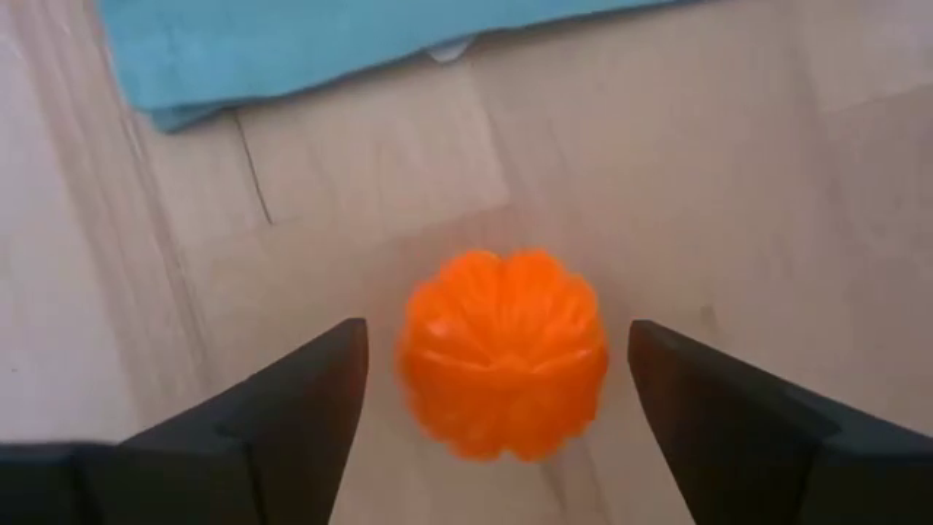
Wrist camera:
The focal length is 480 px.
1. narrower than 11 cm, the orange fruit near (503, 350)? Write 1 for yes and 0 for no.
1
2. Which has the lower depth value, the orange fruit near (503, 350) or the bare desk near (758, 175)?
the orange fruit
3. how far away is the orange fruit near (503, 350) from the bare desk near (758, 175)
around 9.5 cm
